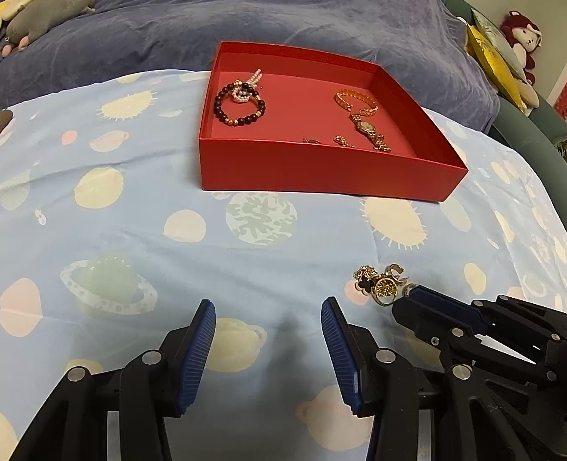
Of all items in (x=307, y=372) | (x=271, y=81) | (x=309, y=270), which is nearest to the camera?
(x=307, y=372)

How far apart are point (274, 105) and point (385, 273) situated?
8.80 inches

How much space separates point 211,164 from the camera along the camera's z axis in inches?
7.02

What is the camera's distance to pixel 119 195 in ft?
0.588

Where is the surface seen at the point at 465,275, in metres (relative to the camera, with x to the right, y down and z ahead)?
(0.172, 0.040, 0.207)

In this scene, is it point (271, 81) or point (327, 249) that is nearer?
point (327, 249)

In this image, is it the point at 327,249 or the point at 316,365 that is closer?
the point at 316,365

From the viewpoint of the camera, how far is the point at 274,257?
178 mm

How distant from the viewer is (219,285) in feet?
0.520

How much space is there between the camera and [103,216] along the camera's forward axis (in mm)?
166

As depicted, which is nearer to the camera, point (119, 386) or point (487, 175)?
point (119, 386)

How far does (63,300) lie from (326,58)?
1.355 feet

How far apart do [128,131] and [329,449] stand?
306mm

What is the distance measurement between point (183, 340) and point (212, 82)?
0.792 feet

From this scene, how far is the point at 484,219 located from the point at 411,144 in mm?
131

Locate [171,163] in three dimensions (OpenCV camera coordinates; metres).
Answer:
(-0.095, -0.058, 0.208)

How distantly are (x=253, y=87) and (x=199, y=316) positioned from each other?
28.1 cm

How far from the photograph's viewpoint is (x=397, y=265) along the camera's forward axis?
0.196 m

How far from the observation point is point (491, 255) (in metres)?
0.232

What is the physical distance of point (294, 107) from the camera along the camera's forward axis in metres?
0.295

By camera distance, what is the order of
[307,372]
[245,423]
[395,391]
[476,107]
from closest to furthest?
[395,391] < [245,423] < [307,372] < [476,107]

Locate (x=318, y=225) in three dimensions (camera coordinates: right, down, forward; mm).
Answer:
(26, -4, 201)

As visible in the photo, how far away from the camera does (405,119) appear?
299mm
